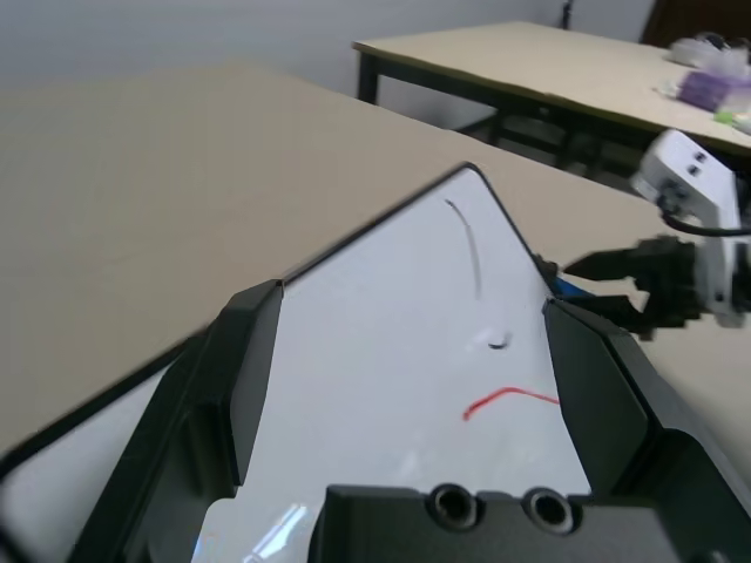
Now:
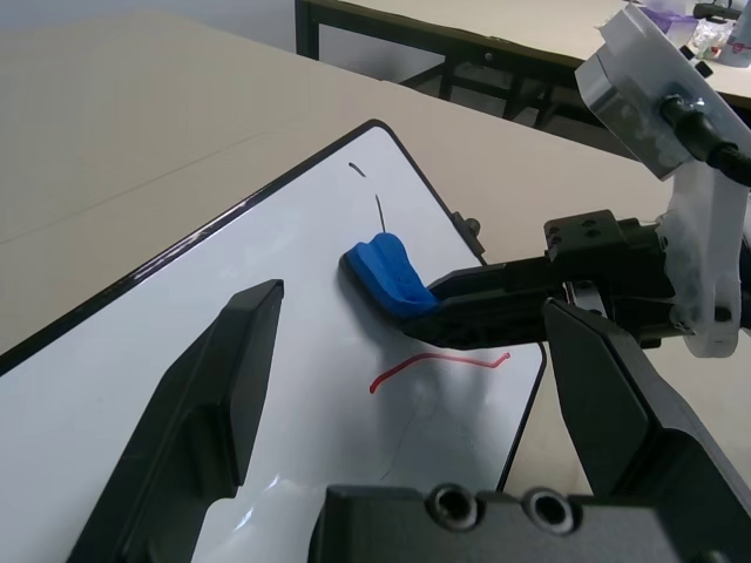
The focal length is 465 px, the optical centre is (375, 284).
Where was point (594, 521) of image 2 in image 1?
on the gripper
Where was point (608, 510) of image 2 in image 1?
on the gripper
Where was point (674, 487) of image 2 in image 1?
on the gripper
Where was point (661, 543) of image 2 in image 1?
on the gripper
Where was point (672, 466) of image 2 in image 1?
on the gripper
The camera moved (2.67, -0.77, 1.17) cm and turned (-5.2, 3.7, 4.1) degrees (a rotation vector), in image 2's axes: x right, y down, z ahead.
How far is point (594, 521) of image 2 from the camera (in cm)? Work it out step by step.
Same point in image 1: it moves with the camera, so can't triangulate
Depth by eye ≈ 5.7 cm
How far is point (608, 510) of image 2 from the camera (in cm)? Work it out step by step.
Same point in image 1: it moves with the camera, so can't triangulate
Depth by eye ≈ 5.8 cm
